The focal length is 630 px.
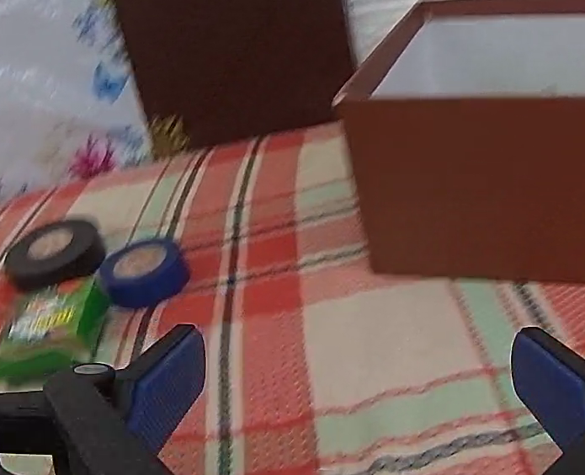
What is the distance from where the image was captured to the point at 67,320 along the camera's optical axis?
0.32 meters

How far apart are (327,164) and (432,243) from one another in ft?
0.56

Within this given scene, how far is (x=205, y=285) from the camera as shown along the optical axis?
37.1 cm

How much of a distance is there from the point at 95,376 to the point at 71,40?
0.51 metres

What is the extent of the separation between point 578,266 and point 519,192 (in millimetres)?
53

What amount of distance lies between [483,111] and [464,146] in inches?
0.82

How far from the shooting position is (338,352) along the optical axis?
290 millimetres

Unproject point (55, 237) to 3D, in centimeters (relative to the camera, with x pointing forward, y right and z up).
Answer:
(43.6, -17.5, -0.3)

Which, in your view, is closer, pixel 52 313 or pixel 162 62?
pixel 52 313

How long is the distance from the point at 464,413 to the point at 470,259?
0.312 feet

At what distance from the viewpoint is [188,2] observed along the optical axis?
519mm

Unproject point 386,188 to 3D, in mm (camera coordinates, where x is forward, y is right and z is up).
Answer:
(301, 46, 24)

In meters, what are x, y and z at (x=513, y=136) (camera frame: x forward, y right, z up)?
(0.255, 0.095, 0.043)

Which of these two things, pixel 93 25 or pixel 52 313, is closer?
pixel 52 313

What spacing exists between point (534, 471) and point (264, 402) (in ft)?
0.40

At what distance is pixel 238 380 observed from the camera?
291mm

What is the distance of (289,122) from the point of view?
1.855 ft

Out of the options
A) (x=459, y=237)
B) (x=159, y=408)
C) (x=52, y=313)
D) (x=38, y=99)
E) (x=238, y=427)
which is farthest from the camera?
(x=38, y=99)

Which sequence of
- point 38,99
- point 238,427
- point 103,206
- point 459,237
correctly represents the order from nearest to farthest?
point 238,427
point 459,237
point 103,206
point 38,99

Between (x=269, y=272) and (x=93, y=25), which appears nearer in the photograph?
(x=269, y=272)

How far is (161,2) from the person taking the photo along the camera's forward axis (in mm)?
518

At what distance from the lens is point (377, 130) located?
0.927ft

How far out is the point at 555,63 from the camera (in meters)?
0.40
